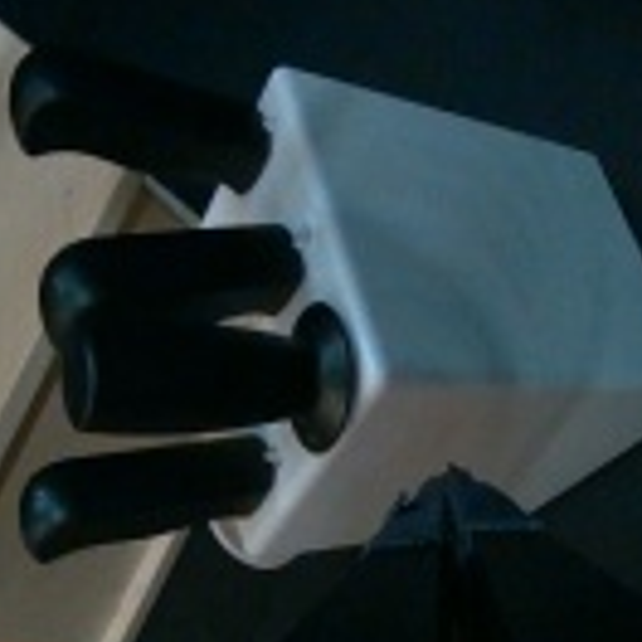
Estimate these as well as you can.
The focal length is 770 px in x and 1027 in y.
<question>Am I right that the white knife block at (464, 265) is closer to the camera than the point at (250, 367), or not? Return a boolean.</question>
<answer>False</answer>
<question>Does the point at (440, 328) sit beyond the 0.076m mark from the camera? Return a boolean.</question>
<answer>True</answer>
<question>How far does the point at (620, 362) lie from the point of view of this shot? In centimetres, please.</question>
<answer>It's about 21cm away.</answer>
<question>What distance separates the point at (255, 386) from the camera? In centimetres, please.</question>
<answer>Looks like 15cm.</answer>
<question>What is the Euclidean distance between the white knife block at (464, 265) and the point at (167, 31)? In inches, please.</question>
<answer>~11in</answer>
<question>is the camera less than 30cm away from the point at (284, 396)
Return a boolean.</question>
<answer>True</answer>
